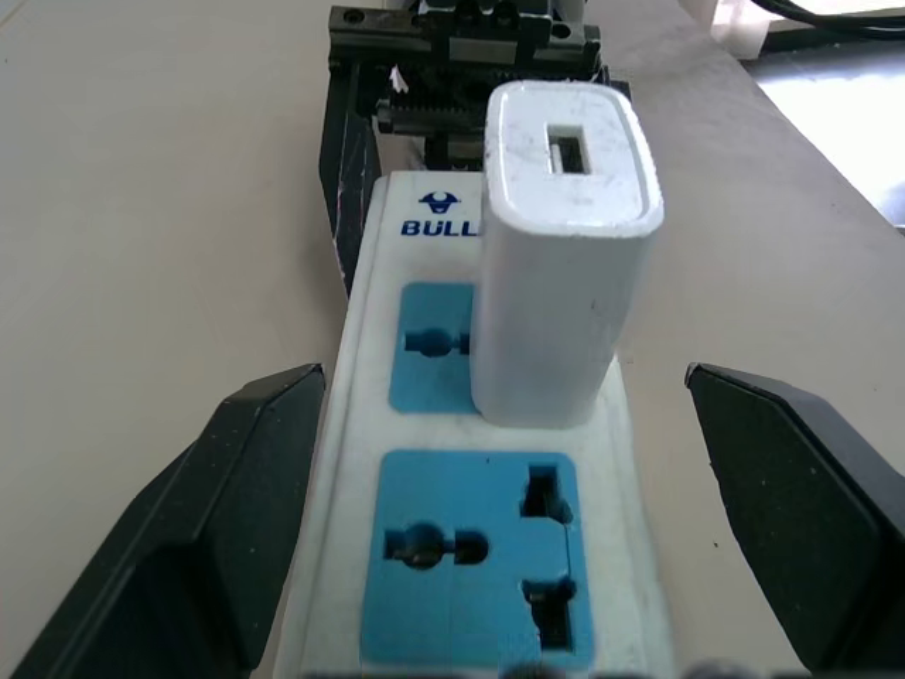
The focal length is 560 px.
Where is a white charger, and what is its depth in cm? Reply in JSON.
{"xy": [564, 255], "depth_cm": 7.6}
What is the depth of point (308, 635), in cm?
8.2
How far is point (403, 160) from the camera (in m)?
0.215
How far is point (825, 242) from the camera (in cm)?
18.4
